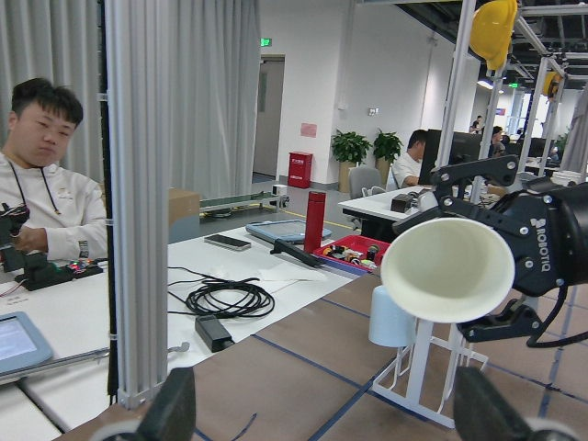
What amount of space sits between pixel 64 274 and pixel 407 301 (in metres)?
1.054

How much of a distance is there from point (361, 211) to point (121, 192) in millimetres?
1902

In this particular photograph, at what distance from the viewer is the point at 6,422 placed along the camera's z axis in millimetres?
638

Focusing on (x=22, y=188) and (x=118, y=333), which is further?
(x=22, y=188)

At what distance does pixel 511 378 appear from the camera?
0.759 meters

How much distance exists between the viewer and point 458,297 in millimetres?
341

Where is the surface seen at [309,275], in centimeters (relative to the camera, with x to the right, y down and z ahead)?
(4.0, 16.5, 133.0)

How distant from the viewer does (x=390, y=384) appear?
704mm

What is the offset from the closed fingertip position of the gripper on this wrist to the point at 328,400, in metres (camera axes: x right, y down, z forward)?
(0.037, 0.215, 0.492)

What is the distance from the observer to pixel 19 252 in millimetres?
1053

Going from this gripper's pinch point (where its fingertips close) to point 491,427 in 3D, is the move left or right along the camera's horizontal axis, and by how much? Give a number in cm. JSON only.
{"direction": "right", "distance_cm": 4.2}

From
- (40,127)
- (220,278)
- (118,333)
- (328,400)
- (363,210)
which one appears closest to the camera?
(118,333)

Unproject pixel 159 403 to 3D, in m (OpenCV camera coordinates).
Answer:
(-0.038, 0.051, 0.119)

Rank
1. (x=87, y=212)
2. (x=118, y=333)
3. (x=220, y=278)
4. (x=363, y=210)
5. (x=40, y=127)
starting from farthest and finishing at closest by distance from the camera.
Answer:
(x=363, y=210) > (x=87, y=212) > (x=40, y=127) > (x=220, y=278) > (x=118, y=333)

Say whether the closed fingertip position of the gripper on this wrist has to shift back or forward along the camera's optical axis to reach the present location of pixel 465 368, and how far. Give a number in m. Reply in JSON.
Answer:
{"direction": "back", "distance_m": 0.020}

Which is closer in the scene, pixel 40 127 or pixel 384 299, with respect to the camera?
pixel 384 299

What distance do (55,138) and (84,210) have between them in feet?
0.854

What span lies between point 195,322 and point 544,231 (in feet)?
2.542

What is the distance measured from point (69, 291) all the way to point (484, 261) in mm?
1036

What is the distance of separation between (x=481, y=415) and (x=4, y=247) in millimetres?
1178

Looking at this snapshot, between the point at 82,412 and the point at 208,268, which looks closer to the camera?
the point at 82,412

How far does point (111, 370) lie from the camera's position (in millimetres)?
580

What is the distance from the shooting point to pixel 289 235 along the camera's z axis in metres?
1.597

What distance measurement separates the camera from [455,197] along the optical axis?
339 mm

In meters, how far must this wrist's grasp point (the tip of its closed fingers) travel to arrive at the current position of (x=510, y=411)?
0.065

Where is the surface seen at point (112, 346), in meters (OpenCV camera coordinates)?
(-0.247, 0.168, 0.573)

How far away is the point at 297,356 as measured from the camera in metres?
0.758
